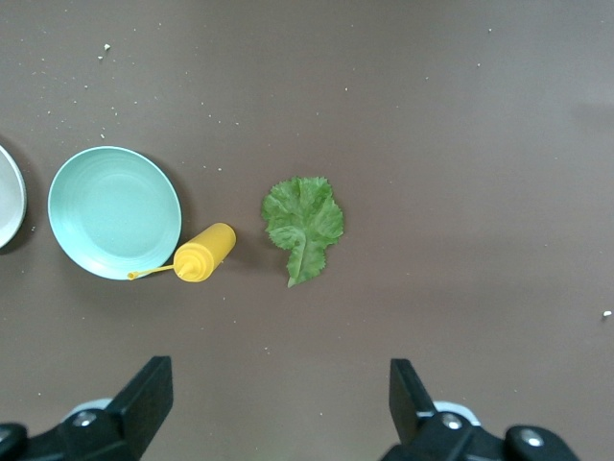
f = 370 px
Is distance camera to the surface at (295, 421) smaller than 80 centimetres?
yes
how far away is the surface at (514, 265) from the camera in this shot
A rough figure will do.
57 centimetres
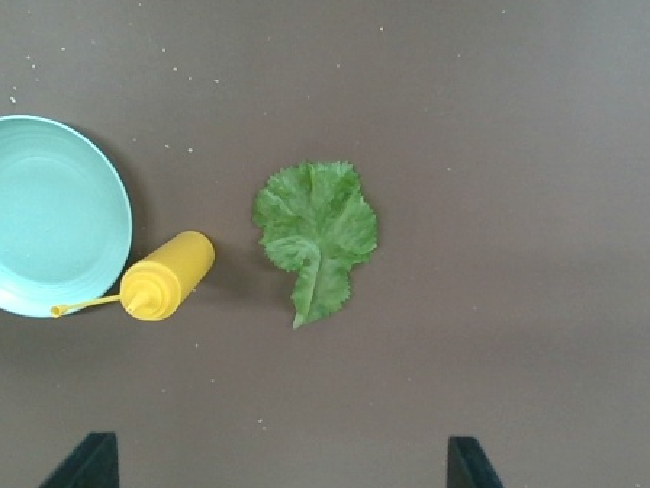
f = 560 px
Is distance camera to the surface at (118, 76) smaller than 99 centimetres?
yes
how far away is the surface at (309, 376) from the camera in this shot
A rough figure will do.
59 centimetres
